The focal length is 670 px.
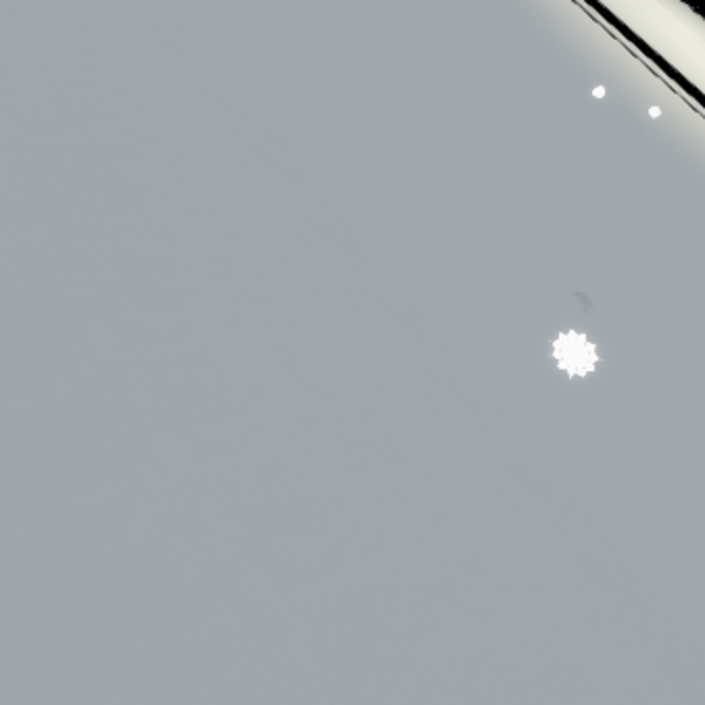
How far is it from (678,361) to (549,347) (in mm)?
1542

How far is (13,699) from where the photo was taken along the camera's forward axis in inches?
94.0

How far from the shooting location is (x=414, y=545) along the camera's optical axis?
332 cm

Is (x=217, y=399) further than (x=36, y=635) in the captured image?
Yes

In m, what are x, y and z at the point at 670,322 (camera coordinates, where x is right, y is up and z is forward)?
(2.90, 0.28, 5.82)

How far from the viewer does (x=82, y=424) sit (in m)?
2.93

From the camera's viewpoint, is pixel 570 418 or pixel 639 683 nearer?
pixel 639 683

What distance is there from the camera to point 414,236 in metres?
4.74

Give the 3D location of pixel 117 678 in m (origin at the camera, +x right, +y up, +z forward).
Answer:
(-0.75, -1.03, 2.54)

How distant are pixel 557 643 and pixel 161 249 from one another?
109 inches

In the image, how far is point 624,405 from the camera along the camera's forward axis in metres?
4.74

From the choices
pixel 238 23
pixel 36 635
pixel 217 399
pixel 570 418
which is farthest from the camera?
pixel 238 23

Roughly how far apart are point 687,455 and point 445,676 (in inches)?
106

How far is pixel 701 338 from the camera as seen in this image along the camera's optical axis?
5.93m

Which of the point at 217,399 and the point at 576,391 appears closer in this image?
the point at 217,399

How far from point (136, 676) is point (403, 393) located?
181 cm

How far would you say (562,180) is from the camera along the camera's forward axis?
6565 millimetres

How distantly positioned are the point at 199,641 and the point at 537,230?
422 cm

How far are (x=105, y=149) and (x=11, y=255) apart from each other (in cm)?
96

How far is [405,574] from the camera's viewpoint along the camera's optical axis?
323cm

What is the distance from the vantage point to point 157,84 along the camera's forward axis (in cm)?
439

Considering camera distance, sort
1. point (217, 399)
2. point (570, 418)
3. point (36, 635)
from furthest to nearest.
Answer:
point (570, 418), point (217, 399), point (36, 635)

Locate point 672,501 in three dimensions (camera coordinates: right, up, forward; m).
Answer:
(2.10, -0.94, 4.39)
